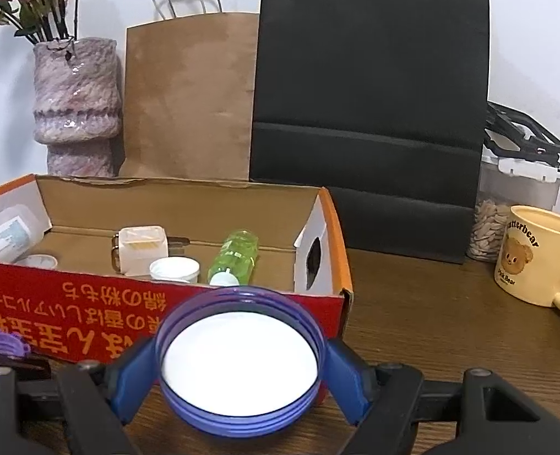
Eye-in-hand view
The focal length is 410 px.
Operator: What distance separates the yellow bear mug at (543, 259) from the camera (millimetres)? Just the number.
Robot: 333
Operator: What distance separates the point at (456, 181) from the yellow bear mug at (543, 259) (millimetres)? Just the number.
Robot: 128
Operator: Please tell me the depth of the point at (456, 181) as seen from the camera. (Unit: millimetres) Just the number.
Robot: 413
